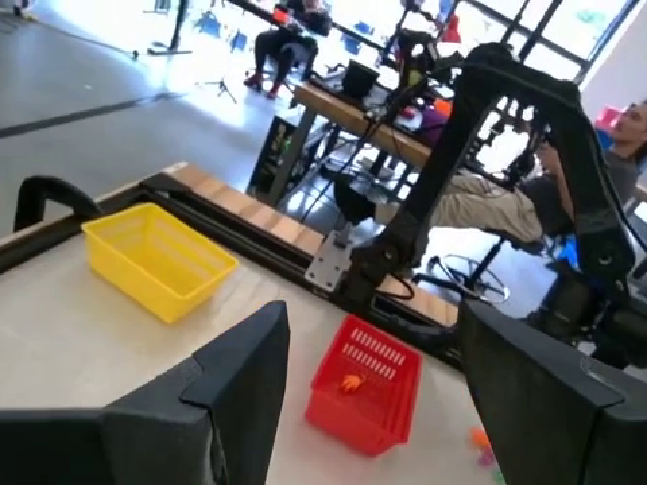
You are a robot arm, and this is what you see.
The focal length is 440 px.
How much distance separates the camera from point 88,58?
=> 3.32 m, roughly.
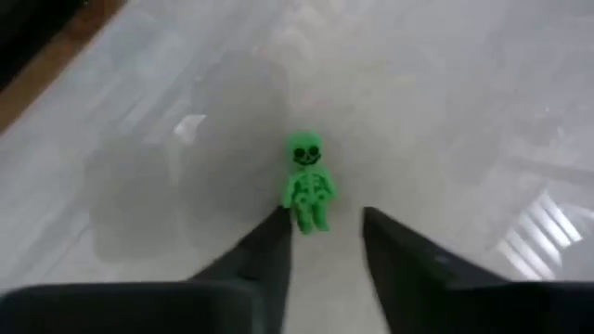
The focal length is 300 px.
How much distance separates the camera from point 400,263?
=> 0.07 m, roughly.
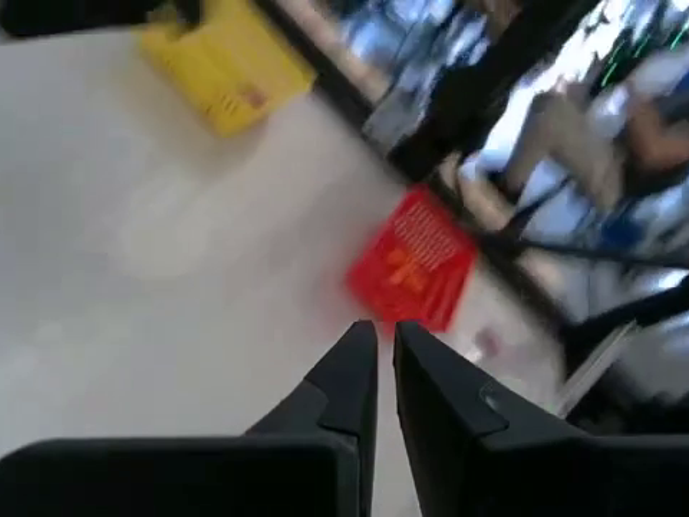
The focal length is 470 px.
How much distance separates the camera from point 282,58?
=> 0.50 m, roughly.
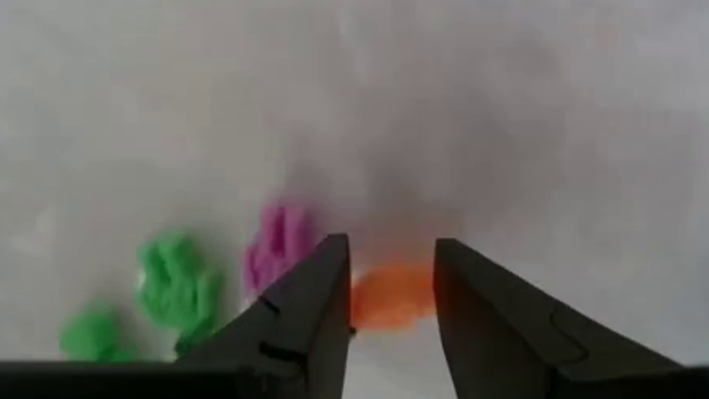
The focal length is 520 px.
How much distance separates the camera from point 75,53?
=> 0.12 m, roughly.
